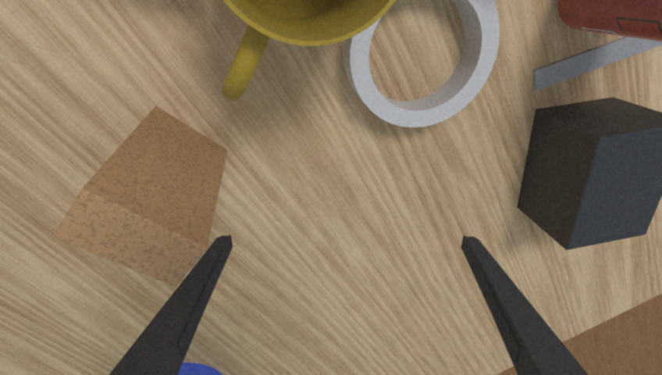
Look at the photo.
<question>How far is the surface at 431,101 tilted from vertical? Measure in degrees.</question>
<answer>0</answer>
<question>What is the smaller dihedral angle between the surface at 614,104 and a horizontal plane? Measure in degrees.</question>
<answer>90</answer>
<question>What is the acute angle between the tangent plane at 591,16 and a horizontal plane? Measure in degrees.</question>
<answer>90</answer>
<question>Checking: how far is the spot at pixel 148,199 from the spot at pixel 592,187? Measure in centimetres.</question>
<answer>28.4</answer>
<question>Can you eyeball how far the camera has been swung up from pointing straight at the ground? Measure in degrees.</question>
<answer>30</answer>
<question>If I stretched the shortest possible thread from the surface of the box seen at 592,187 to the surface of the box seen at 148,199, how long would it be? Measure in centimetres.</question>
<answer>24.6</answer>
